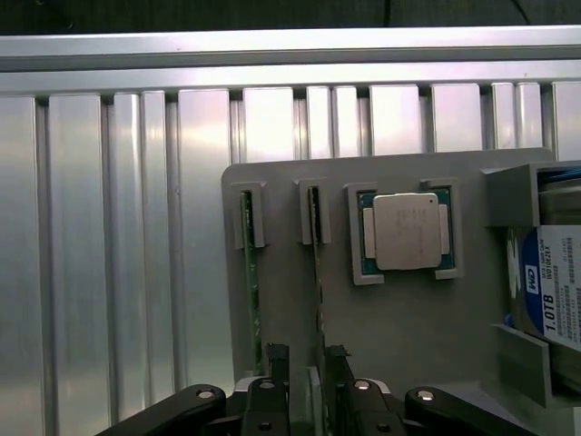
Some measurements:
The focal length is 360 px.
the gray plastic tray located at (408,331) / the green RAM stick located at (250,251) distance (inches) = 4.2
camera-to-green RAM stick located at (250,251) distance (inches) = 7.6
